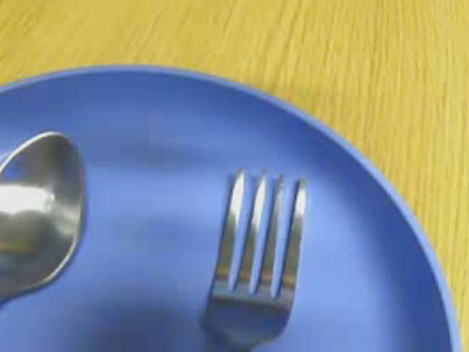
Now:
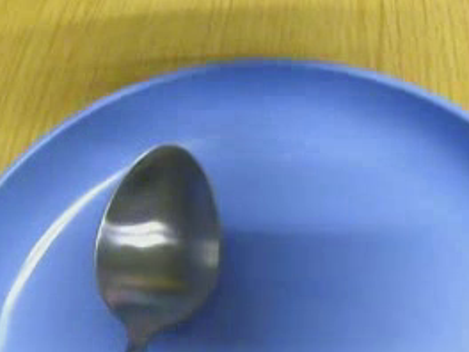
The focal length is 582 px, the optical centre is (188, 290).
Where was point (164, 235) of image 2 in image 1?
[32, 206]
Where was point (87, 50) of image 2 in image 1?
[18, 55]
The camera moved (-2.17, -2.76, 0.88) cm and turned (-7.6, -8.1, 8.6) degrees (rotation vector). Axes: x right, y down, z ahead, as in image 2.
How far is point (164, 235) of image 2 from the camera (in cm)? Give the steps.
In image 1: (32, 206)
Lens distortion: too large to triangulate
Estimated depth ≈ 15.5 cm
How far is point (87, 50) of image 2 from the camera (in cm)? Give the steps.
In image 1: (18, 55)
Lens distortion: too large to triangulate
Estimated depth ≈ 21.0 cm
